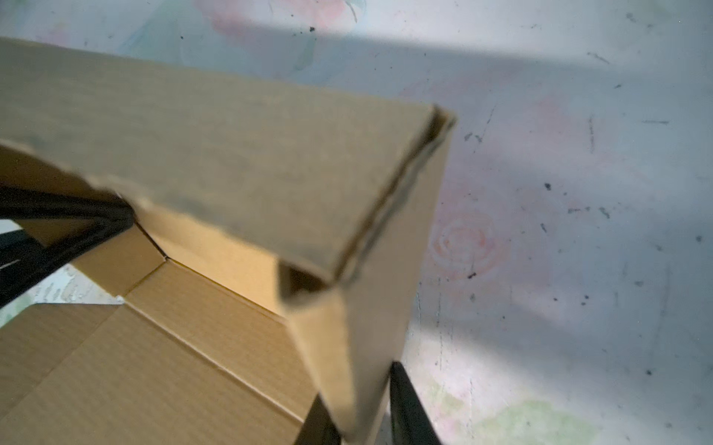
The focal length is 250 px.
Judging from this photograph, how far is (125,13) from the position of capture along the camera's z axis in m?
0.254

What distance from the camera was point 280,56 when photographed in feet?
0.626

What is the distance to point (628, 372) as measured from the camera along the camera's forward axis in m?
0.116

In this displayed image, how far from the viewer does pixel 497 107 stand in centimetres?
14.2

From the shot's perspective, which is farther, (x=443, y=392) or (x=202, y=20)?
(x=202, y=20)

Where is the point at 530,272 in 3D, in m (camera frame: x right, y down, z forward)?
(0.087, 0.019, 0.131)

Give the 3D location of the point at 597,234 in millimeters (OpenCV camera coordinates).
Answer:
(116, 0, 124)

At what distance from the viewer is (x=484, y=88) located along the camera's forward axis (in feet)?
0.477

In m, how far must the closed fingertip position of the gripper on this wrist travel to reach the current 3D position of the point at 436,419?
0.074

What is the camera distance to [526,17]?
142mm

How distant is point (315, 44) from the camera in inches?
7.17

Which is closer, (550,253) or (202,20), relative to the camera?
(550,253)

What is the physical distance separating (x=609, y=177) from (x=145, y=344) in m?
0.285

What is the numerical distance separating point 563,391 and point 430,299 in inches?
2.87

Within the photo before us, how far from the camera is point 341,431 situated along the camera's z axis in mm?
72

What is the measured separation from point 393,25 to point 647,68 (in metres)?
0.137

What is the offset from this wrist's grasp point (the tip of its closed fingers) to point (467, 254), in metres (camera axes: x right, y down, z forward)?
(0.059, -0.039, 0.046)

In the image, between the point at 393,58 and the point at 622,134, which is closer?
the point at 622,134

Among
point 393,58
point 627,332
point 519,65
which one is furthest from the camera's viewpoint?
point 393,58

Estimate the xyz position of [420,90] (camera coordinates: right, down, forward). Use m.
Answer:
(0.036, -0.083, 0.156)

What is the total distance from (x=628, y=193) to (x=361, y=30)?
0.586 feet

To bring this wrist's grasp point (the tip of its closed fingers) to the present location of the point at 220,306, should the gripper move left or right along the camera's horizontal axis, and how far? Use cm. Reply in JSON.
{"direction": "left", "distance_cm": 9.9}

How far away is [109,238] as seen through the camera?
157 mm

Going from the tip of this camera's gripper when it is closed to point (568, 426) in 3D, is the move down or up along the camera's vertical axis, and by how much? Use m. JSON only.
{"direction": "down", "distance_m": 0.037}

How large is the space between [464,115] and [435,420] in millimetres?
162

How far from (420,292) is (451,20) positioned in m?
0.157

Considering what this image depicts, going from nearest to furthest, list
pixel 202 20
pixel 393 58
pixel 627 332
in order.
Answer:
pixel 627 332
pixel 393 58
pixel 202 20
